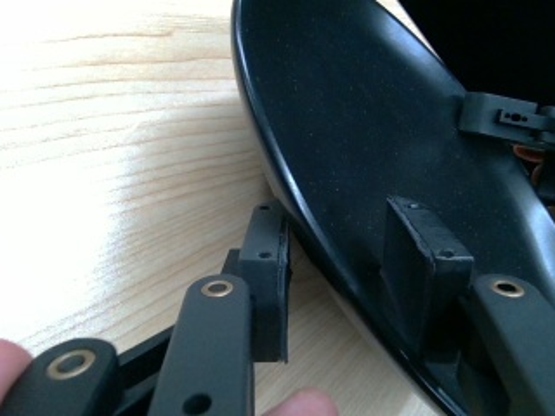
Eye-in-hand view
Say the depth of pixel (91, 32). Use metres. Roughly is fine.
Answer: 0.16
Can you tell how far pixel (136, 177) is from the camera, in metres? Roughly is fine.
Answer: 0.14
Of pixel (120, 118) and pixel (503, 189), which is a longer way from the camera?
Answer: pixel (503, 189)
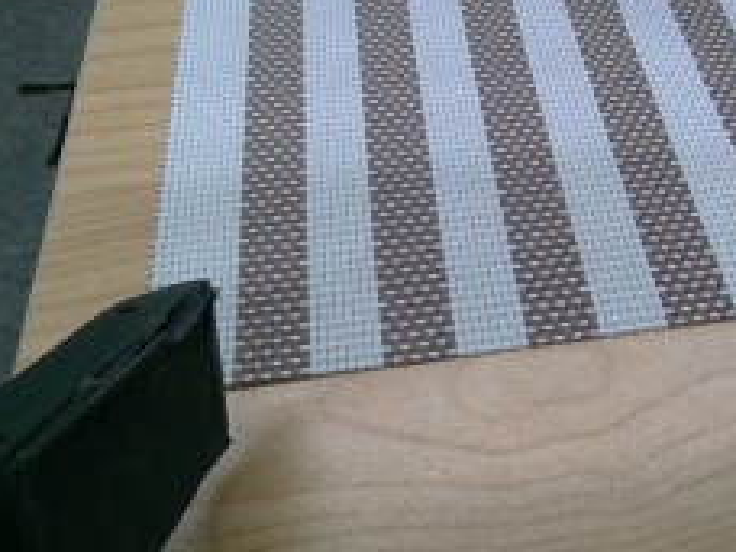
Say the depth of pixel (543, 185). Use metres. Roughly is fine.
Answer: 0.12
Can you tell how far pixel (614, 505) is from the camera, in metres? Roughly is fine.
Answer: 0.09
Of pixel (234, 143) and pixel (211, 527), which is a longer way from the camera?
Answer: pixel (234, 143)
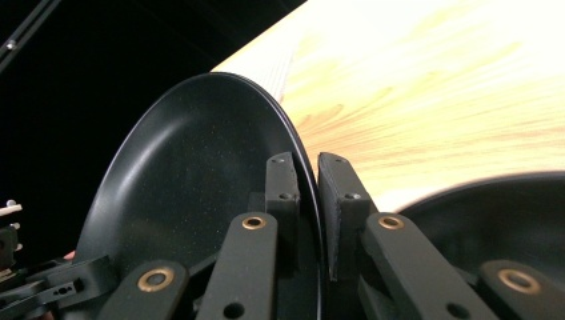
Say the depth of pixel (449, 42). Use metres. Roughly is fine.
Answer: 0.22
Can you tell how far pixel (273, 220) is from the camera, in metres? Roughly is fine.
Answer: 0.07
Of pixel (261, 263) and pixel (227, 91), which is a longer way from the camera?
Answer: pixel (227, 91)
